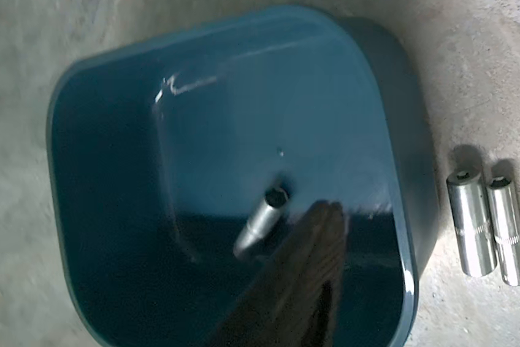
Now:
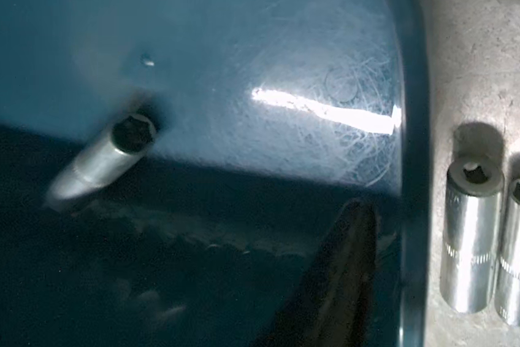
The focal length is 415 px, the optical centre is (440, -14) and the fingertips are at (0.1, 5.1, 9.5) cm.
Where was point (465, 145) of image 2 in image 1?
[459, 163]
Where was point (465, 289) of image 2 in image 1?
[475, 258]
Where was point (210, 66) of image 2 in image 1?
[311, 148]
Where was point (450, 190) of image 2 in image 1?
[449, 189]
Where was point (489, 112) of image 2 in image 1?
[467, 136]
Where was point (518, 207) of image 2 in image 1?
[493, 193]
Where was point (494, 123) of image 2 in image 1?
[472, 143]
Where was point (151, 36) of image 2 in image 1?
[279, 137]
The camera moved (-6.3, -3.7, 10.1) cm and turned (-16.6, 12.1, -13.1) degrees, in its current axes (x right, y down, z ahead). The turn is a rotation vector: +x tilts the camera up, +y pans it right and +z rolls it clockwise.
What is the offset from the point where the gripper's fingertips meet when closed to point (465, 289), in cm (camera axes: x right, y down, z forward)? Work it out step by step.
Match in image 1: (475, 258)
Lens distortion: small
Corrected for the turn = (475, 258) rotated by (16.6, -12.1, 13.1) degrees = (345, 105)
Parallax in y = 105 - 289 = -184 px
Pixels from centre = 105 - (-14) = 119 px
Depth = (focal length · move down - pixels from centre · move ahead) / parallax = (415 · (-3.7) - 119 · 10.1) / (-184) = (-1535.5 - 1201.9) / (-184) = -2737.4 / (-184) = 14.9 cm
Right of the camera ≈ 0.9 cm
Down from the camera ≈ 10.2 cm
Offset = (right, down, depth) - fingertips = (0.9, 10.2, 14.9) - (0.1, 5.1, 9.5) = (0.8, 5.1, 5.4) cm
Is that point where the fingertips would close? no
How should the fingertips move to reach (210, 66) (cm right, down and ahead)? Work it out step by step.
Match in image 1: (311, 148)
Lens distortion: small, but non-square pixels can throw off triangulation
Estimated depth ≈ 15.2 cm
Right of the camera ≈ -8.5 cm
Down from the camera ≈ 2.7 cm
Offset = (right, down, depth) - fingertips = (-8.5, 2.7, 15.2) - (0.1, 5.1, 9.5) = (-8.6, -2.4, 5.7) cm
Is that point where the fingertips would close? no
